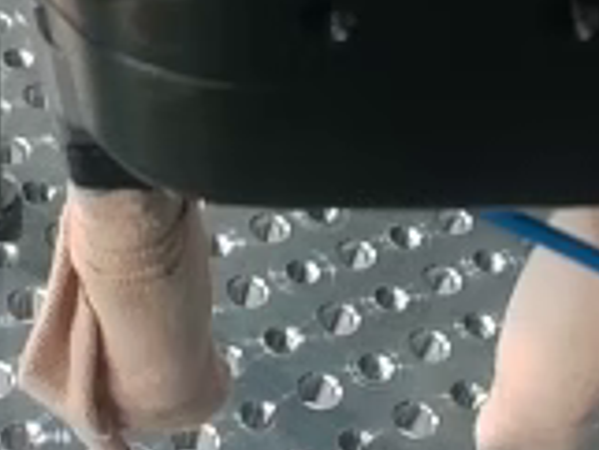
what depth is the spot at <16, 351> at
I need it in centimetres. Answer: Approx. 21.7 centimeters
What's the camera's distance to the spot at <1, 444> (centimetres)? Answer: Approx. 20.2 centimeters
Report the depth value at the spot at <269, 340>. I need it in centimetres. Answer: Approx. 23.2 centimeters
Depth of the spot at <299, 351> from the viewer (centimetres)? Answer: Approx. 23.0 centimeters
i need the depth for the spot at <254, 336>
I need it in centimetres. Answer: Approx. 23.1 centimeters
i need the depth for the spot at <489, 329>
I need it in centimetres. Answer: Approx. 24.6 centimeters
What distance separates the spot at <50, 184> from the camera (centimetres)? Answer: Approx. 25.0 centimeters
